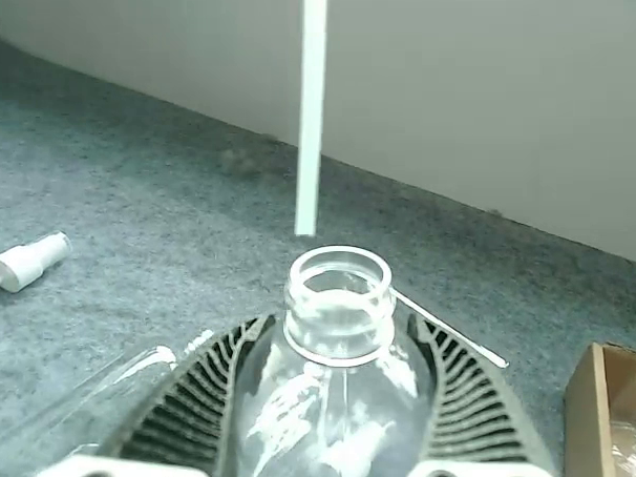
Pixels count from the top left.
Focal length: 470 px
Of point [29, 338] and point [348, 212], the camera is closer to point [29, 338].
In camera coordinates, point [33, 305] has a depth of 11.0 inches.
distance from point [467, 42] to point [29, 338] is roughly 15.0 inches
